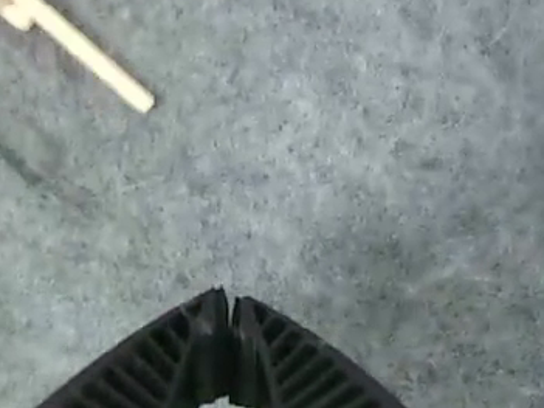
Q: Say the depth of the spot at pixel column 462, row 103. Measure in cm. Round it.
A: Around 20 centimeters.
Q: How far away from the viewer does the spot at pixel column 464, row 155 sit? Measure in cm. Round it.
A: About 20 centimeters from the camera.
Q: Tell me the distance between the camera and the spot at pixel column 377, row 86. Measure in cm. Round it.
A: Estimated at 20 centimeters.
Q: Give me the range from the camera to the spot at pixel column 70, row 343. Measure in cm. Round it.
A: Around 19 centimeters.
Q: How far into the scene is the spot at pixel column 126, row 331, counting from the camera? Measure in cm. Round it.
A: I'd estimate 19 centimeters.
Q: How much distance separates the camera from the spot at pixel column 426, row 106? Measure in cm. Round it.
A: The camera is 20 centimeters from the spot at pixel column 426, row 106.
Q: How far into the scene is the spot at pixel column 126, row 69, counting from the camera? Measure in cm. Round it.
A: 19 centimeters.
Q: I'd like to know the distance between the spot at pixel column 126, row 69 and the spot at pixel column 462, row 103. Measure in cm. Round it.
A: About 10 centimeters, straight-line.
